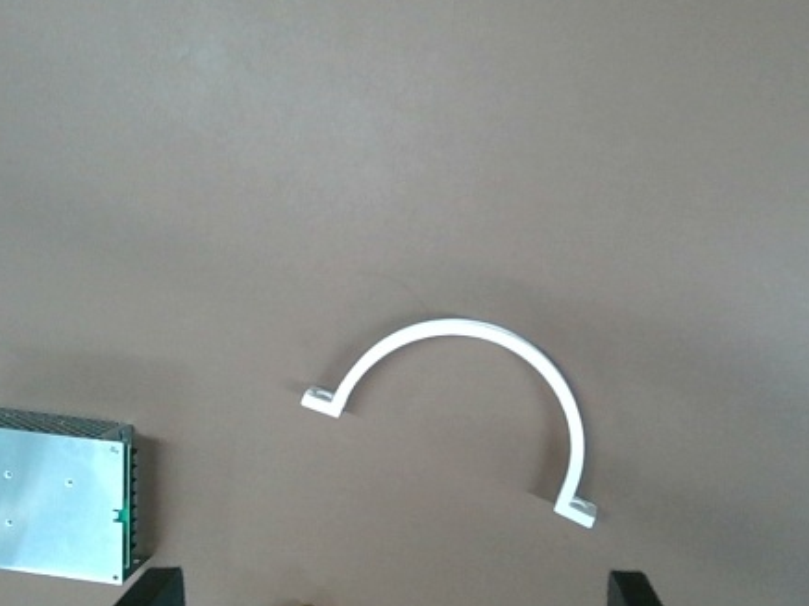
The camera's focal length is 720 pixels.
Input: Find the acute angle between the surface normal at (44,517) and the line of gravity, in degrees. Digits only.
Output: 0
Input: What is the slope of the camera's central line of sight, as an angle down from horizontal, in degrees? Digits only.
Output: 80
